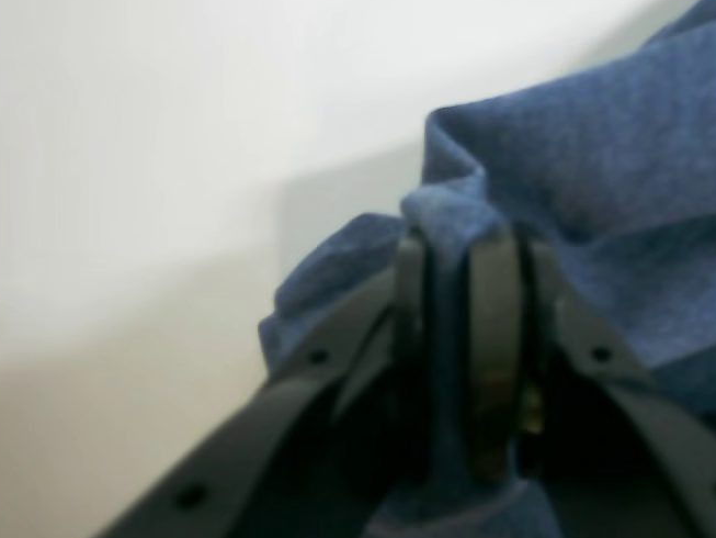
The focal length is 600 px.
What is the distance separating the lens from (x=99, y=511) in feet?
0.85

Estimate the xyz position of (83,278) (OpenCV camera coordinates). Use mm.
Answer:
(-104, 4, 255)

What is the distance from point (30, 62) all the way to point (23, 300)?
94 mm

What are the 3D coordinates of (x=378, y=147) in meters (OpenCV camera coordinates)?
(0.008, -0.040, 0.203)

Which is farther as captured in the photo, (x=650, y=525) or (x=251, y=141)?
(x=251, y=141)

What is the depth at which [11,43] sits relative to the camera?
0.867 feet

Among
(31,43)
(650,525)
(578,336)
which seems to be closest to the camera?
(650,525)

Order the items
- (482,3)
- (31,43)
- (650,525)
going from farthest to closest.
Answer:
(31,43) → (482,3) → (650,525)

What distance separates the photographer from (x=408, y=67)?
0.649 ft

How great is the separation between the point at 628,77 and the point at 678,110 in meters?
0.01

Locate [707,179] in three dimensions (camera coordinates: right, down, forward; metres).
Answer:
(0.080, -0.021, 0.126)

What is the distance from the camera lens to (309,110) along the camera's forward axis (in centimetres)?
21.2

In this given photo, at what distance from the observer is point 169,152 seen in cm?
23.5

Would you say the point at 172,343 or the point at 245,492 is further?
the point at 172,343

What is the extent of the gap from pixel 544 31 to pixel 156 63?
140 mm

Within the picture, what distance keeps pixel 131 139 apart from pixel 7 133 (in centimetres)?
6.1

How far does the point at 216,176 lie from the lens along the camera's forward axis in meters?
0.23

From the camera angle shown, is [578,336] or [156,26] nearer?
[578,336]

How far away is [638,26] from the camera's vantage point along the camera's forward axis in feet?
0.54

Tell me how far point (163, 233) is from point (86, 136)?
0.05 m

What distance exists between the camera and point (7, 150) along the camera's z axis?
268 millimetres

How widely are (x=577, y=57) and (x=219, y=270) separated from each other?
0.14m

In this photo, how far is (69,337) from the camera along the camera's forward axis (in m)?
0.26
